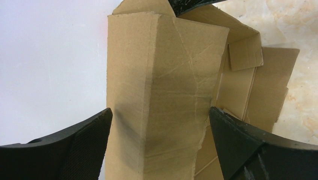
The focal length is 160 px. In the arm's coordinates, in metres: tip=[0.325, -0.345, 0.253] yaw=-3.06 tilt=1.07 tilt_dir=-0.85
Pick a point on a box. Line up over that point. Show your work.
Box: at (165, 93)
Going straight down, the gripper lands at: (161, 111)
Error right in the image ≈ 0.023 m
Error up in the image ≈ 0.019 m
Image right, in the arm's axes = (cos(yaw), sin(yaw)) = (cos(-3.06), sin(-3.06)) = (-0.997, -0.082)
Image up, in the arm's axes = (-sin(yaw), cos(yaw)) = (0.082, -0.997)
Move = error right × image right + error up × image up = 0.023 × (-0.997, -0.082) + 0.019 × (0.082, -0.997) = (-0.021, -0.021) m
Target = tip + move = (0.325, -0.345) + (-0.021, -0.021) = (0.304, -0.366) m
Distance to move = √((-0.021)² + (-0.021)²) = 0.030 m
Lined up already (within 0.02 m)? 0.030 ≥ 0.02, so no
